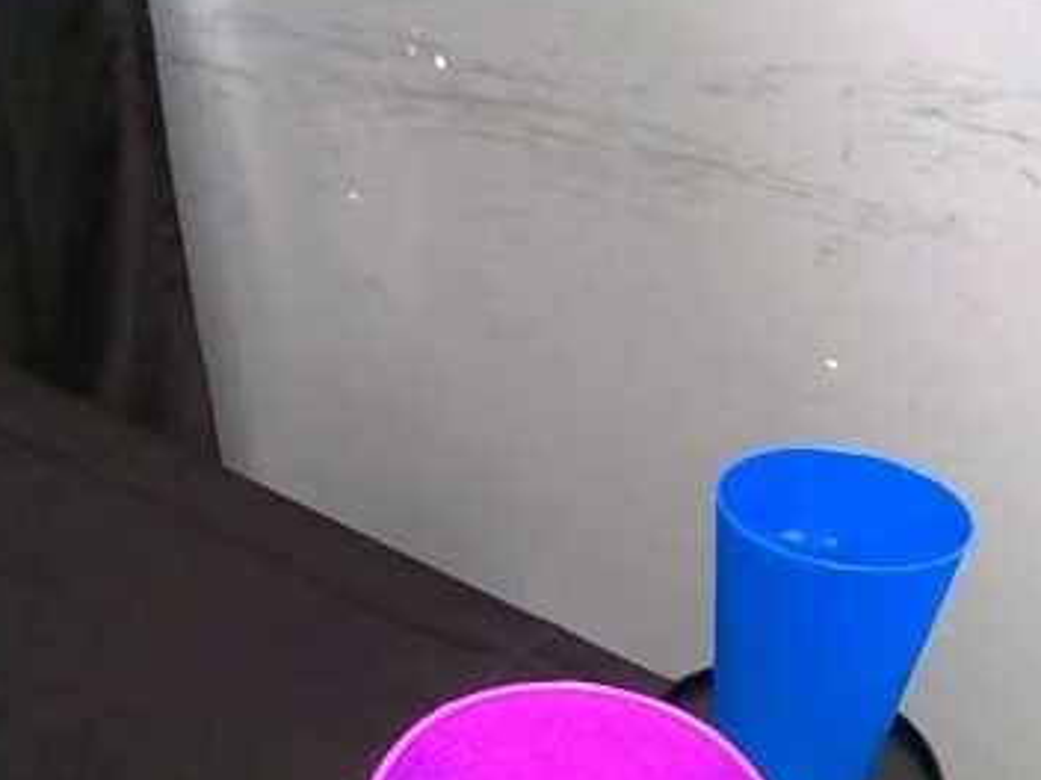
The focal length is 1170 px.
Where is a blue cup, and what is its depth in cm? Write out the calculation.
Position in the image: (794, 695)
Edges: (717, 580), (916, 664)
Apparent size = √((916 - 717)² + (664 - 580)²) = 216 px
Physical size ≈ 5.3 cm
Depth = focal length × physical size / apparent size = 1170 × 5.3 / 216 = 28.7 cm
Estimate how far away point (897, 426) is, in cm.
71.9
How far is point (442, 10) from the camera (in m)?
0.810
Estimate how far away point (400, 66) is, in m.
0.850
